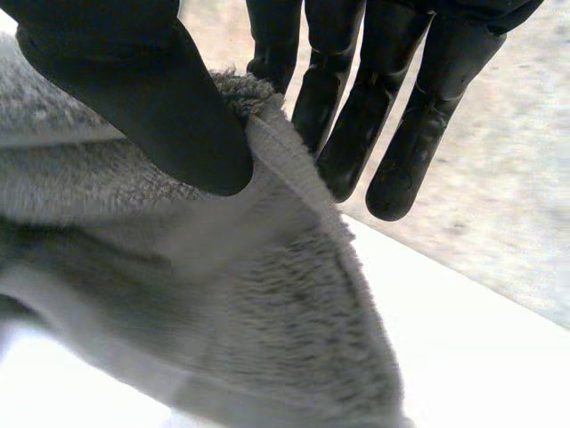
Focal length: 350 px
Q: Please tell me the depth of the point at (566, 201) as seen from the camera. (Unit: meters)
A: Approximately 0.532 m
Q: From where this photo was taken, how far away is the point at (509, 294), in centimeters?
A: Approximately 58.3 cm
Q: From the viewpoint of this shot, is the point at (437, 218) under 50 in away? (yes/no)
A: Yes
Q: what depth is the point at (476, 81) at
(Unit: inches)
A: Approximately 22.5 in
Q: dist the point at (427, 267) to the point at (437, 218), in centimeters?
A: Approximately 9.0 cm
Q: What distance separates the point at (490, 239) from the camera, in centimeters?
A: Approximately 58.9 cm
